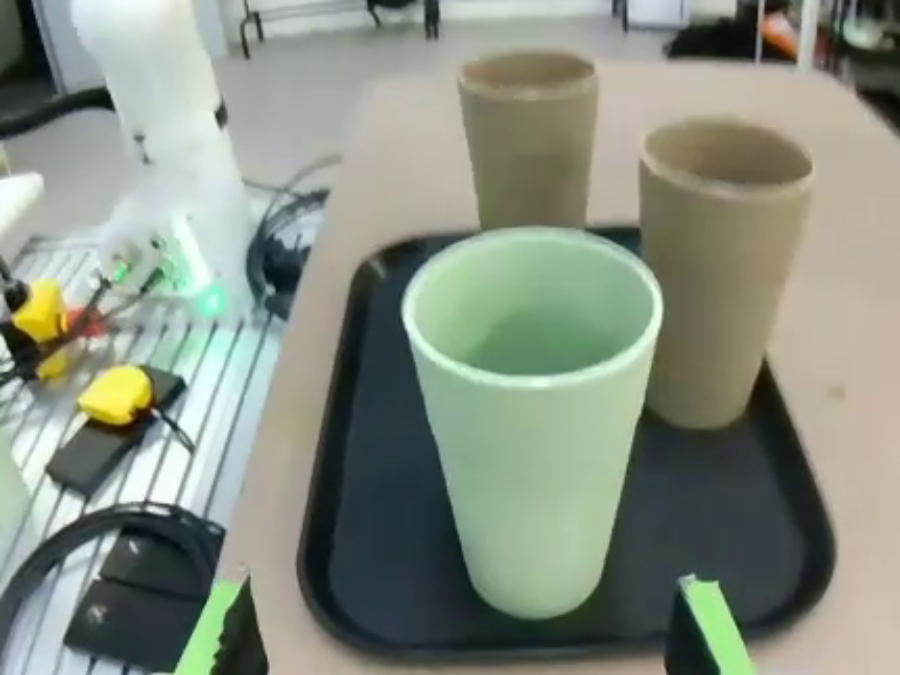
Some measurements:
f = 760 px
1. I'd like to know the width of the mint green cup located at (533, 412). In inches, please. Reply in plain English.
For the mint green cup located at (533, 412), the width is 2.9 inches.
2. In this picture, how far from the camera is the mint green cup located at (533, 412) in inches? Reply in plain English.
The distance from the camera to the mint green cup located at (533, 412) is 9.0 inches.
